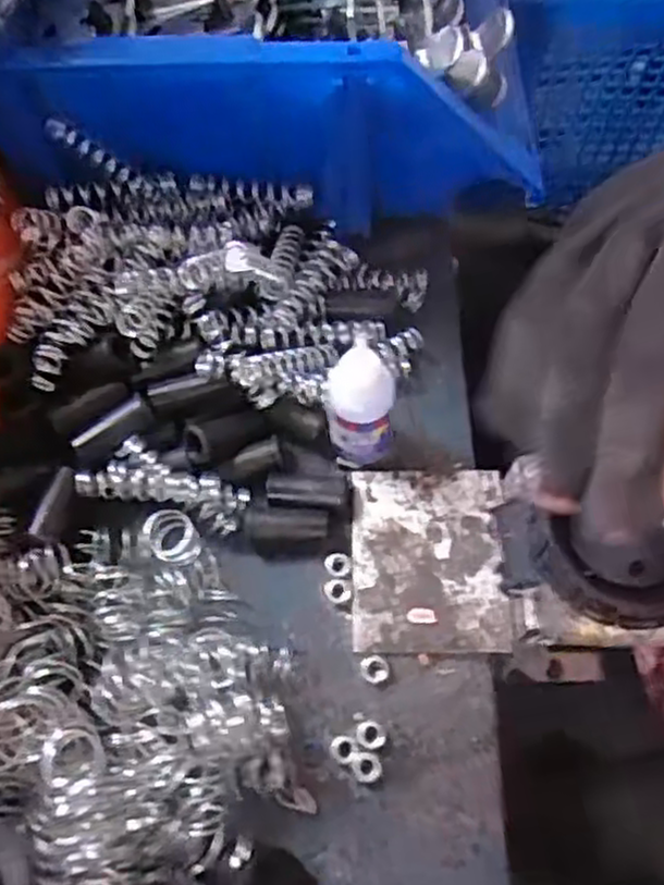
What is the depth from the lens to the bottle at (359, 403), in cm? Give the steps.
Edge pixels: (359, 340), (359, 467)
Physical span across the line of sight: about 5.0 cm
Apparent span = 467 - 340 = 127 px
Focal length: about 810 px
Depth = focal length * physical span / apparent span = 810 * 5.0 / 127 = 31.9 cm
